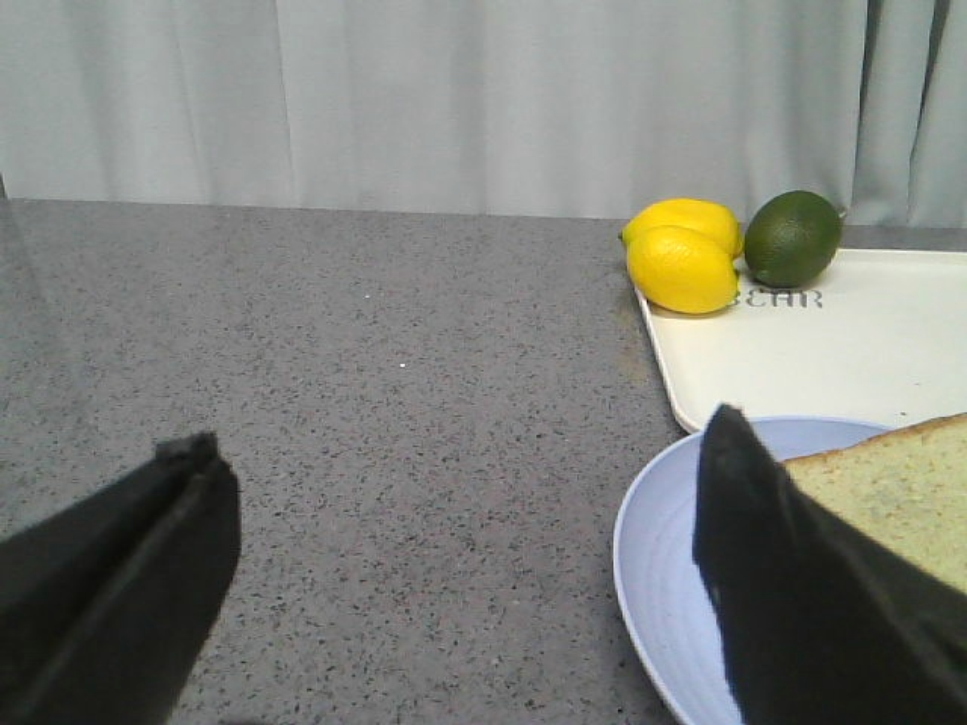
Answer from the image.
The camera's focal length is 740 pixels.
**Question:** For a two-finger grasp, how wide is the dark green lime?
**Answer:** About 65 mm

**Question:** How far back from the lens is the dark green lime?
**Answer:** About 552 mm

